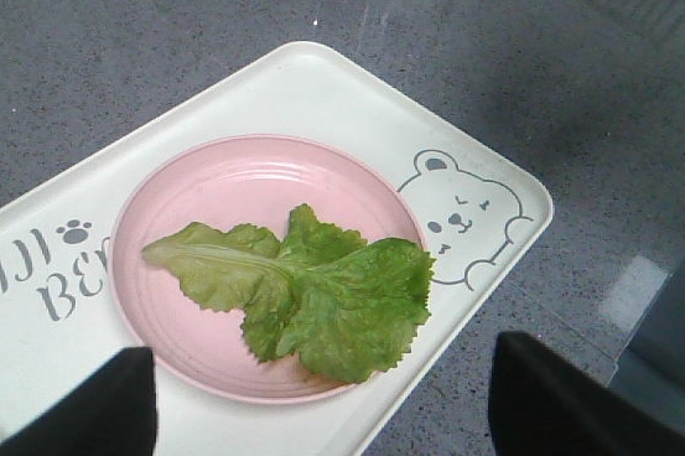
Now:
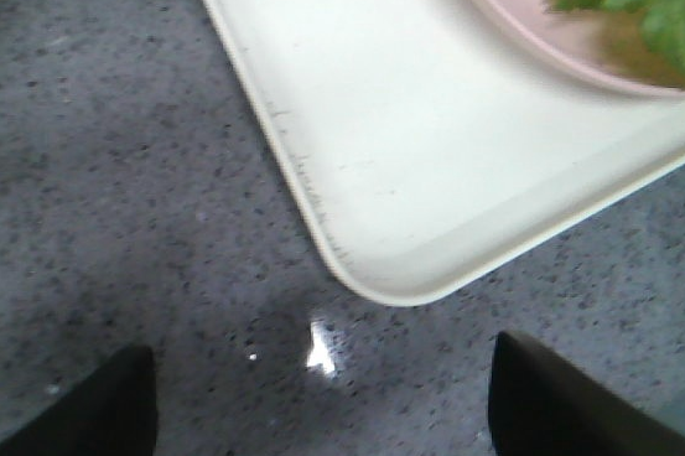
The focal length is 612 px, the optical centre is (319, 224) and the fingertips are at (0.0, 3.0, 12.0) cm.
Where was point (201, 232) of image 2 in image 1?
out of view
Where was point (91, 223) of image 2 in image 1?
out of view
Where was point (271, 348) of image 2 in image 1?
out of view
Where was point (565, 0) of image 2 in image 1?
[263, 355]
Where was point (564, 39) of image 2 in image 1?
[277, 375]
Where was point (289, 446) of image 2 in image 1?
out of view
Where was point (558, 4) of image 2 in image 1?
[260, 358]
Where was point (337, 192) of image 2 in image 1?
out of view
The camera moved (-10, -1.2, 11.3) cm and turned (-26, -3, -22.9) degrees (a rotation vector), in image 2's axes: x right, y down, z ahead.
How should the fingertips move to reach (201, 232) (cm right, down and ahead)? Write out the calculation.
Same point in image 1: out of view, so can't triangulate
Depth by eye: about 20.6 cm
Right of the camera = (x - centre x) * depth / focal length = (201 - 319) * 20.6 / 612 = -4.0 cm
Down from the camera = (y - centre y) * depth / focal length = (232 - 224) * 20.6 / 612 = 0.3 cm
Offset = (right, down, depth) - fingertips = (-4.0, 0.3, 20.6) - (0.0, 3.0, 12.0) = (-4.0, -2.7, 8.6) cm
If I closed now, would that point be between the fingertips? no
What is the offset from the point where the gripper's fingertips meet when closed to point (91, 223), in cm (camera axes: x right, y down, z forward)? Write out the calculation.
Same point in image 1: out of view, so can't triangulate
Depth by eye: about 19.8 cm
Right of the camera = (x - centre x) * depth / focal length = (91 - 319) * 19.8 / 612 = -7.4 cm
Down from the camera = (y - centre y) * depth / focal length = (223 - 224) * 19.8 / 612 = 0.0 cm
Offset = (right, down, depth) - fingertips = (-7.4, 0.0, 19.8) - (0.0, 3.0, 12.0) = (-7.4, -3.0, 7.8) cm
If I closed now, would that point be between the fingertips? no
